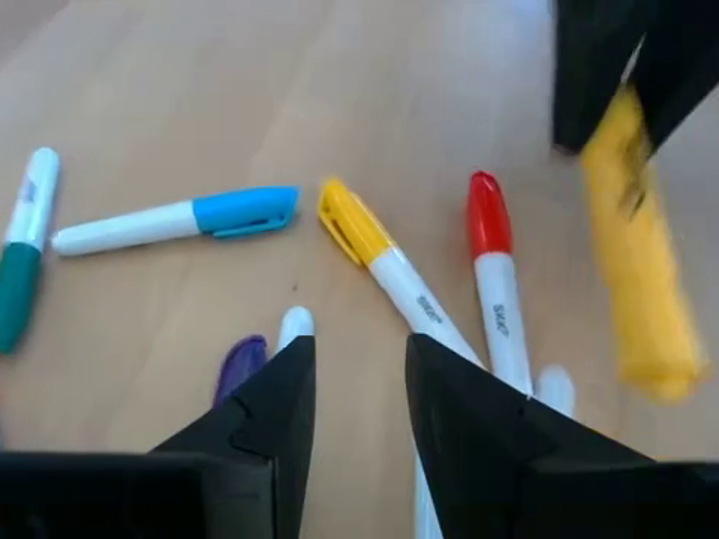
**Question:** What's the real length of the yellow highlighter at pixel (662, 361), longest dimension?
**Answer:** Tip to tip, the yellow highlighter at pixel (662, 361) measures about 7.9 centimetres.

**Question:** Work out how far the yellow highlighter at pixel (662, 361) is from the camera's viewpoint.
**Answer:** The distance from the camera to the yellow highlighter at pixel (662, 361) is 11.1 centimetres.

